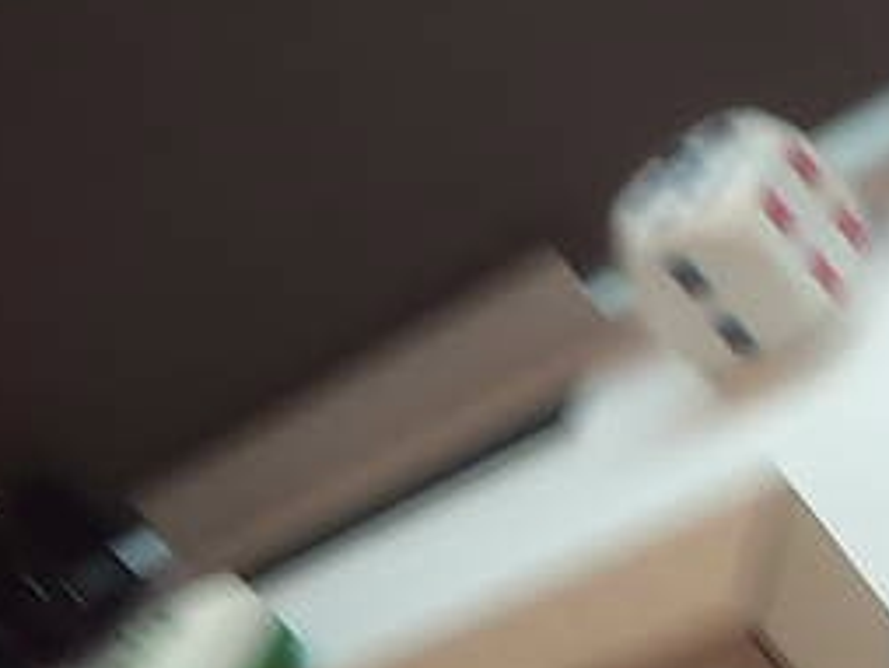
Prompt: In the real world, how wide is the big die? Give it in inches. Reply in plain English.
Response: Close to 4.0 inches.

